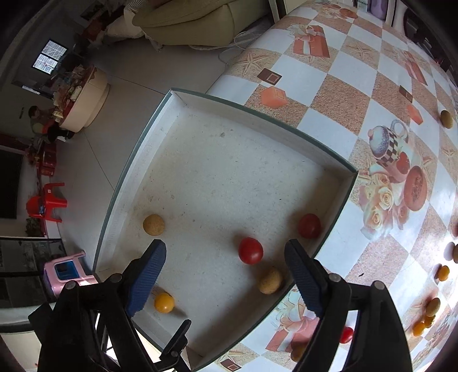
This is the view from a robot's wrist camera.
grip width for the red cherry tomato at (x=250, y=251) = 0.022 m
